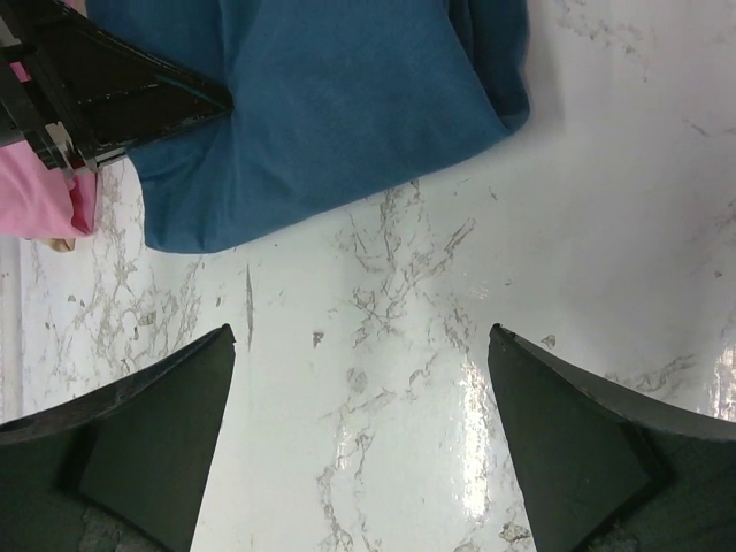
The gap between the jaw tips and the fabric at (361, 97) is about 10.7 centimeters.
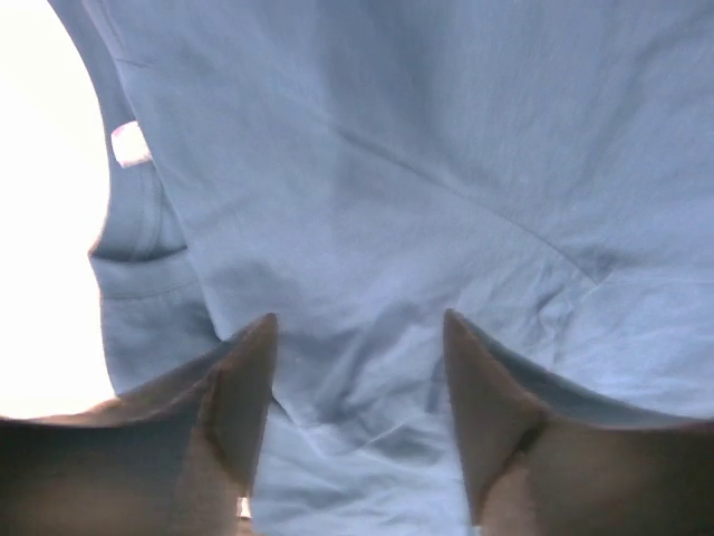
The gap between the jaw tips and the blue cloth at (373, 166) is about 8.0 centimeters.
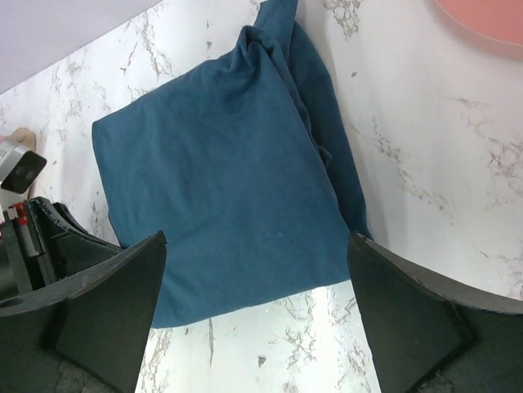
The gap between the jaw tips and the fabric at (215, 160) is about 12.7 centimeters.
